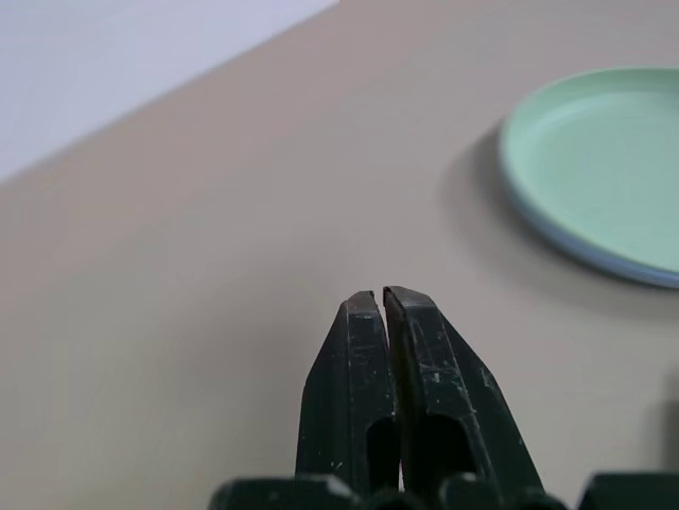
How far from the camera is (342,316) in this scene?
0.264 ft

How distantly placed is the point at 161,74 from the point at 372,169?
268 millimetres

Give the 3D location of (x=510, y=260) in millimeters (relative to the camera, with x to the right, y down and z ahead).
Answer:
(100, 2, 245)

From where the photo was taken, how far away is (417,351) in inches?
2.81

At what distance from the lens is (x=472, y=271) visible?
245mm

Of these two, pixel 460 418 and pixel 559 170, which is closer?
pixel 460 418

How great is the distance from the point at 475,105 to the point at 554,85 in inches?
2.43

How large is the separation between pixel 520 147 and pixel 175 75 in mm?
356

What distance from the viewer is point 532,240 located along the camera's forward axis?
0.828 feet

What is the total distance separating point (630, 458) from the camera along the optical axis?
17.0 cm

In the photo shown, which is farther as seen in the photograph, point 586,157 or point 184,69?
point 184,69

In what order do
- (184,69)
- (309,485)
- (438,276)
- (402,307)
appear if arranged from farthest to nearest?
(184,69) > (438,276) > (402,307) > (309,485)

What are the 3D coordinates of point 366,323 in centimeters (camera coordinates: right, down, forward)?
(0.5, 1.2, 7.7)

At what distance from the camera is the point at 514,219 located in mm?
266

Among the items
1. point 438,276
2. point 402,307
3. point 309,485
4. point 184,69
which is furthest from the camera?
point 184,69

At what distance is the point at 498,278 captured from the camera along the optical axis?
239 mm

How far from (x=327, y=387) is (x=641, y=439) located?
17.7 centimetres

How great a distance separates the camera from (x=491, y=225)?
0.871ft

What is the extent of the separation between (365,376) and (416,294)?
2.6 centimetres

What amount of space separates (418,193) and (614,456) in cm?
18.6

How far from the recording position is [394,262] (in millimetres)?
259

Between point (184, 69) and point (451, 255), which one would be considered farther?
point (184, 69)

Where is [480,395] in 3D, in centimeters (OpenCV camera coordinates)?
(2.2, 2.1, 6.4)
